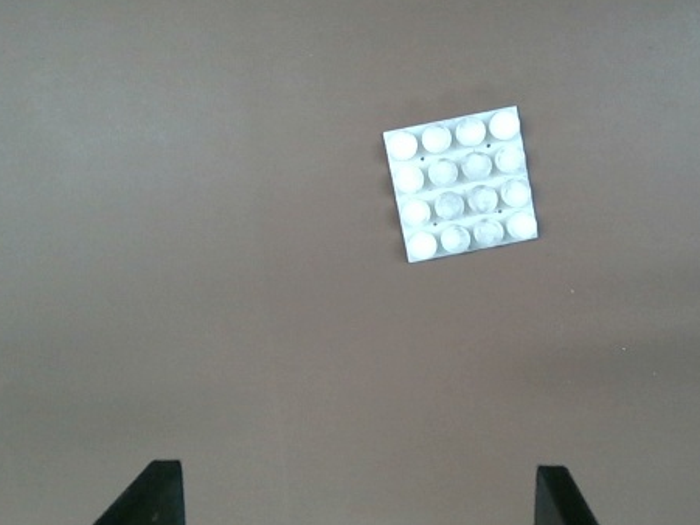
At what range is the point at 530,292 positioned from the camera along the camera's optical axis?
1.902ft

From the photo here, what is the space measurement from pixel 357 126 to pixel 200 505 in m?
0.42

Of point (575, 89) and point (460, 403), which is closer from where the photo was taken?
point (575, 89)

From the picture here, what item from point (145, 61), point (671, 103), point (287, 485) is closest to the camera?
point (671, 103)

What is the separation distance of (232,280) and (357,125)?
0.643 ft

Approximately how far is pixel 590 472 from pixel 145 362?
47.1 cm

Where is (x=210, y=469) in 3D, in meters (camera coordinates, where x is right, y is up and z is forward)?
(-0.144, -0.216, 0.641)

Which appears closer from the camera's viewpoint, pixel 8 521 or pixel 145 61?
pixel 145 61

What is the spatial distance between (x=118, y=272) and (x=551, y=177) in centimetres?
43.5

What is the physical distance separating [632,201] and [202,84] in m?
0.43

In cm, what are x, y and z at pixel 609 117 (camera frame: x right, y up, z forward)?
(24.6, 13.8, 54.7)

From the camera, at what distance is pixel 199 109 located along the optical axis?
58.5 cm

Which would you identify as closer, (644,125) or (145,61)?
(644,125)

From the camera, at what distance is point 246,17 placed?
567mm

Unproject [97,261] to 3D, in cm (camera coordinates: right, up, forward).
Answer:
(-24.9, 0.1, 61.8)

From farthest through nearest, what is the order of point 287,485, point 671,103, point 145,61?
point 287,485, point 145,61, point 671,103

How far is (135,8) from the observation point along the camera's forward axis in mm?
577

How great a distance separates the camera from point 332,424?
62.0cm

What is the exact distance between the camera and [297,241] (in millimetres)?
595

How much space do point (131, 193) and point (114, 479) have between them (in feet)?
0.99

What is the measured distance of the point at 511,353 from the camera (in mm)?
591

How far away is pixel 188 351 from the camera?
62.3cm

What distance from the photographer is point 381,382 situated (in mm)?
608
